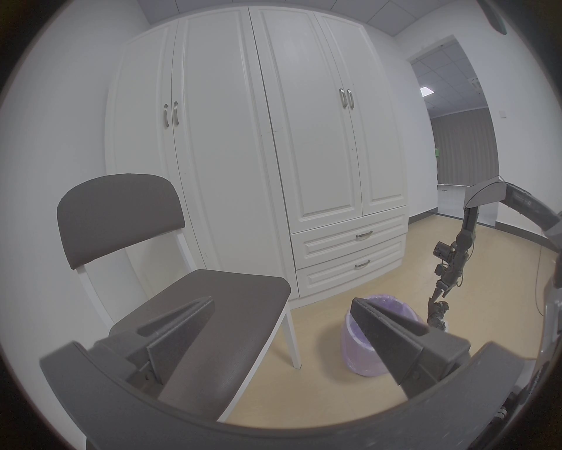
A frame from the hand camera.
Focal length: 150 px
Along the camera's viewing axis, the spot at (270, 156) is 57.9 centimetres out.
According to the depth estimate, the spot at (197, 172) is 53.4 centimetres from the camera.
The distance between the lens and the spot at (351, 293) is 80.6 centimetres.
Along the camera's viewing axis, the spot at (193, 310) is 7.2 centimetres out.
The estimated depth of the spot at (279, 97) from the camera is 52.4 centimetres.
